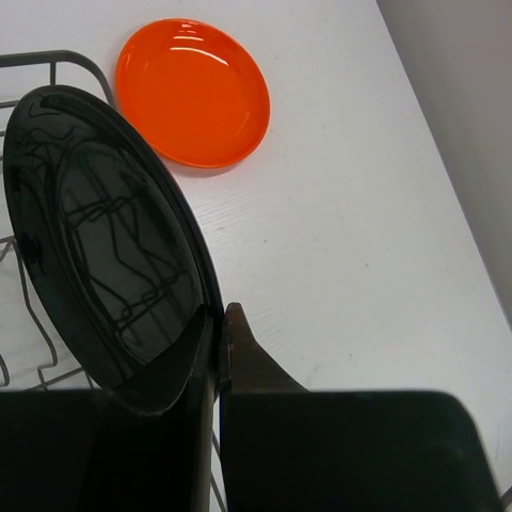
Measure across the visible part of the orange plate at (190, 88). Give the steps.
Actual size: about 15.1 cm
Edges: (134, 33), (251, 150)
Size in the image = sqrt((251 - 134)^2 + (150 - 33)^2) = 165 px
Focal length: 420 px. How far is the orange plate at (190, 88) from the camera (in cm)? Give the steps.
Depth = focal length * actual size / size in the image = 420 * 15.1 / 165 = 38.4 cm
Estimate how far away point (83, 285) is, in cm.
19.3
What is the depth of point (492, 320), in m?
0.52
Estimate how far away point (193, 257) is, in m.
0.14
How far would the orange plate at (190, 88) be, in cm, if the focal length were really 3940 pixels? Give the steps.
Depth = focal length * actual size / size in the image = 3940 * 15.1 / 165 = 360.6 cm
